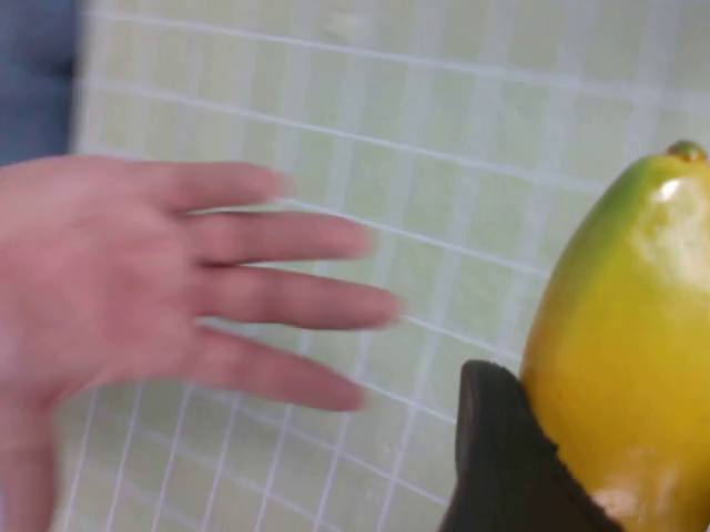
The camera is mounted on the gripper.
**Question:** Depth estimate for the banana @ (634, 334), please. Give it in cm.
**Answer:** Approximately 9.7 cm

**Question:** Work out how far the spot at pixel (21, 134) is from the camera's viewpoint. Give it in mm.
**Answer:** Approximately 499 mm

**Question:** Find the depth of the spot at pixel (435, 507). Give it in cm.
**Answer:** Approximately 39.4 cm

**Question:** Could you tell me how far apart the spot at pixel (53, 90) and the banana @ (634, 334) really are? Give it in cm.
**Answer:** Approximately 49.2 cm

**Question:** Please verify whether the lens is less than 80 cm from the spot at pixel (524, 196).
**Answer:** Yes

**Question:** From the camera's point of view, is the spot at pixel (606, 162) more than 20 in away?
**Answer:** No

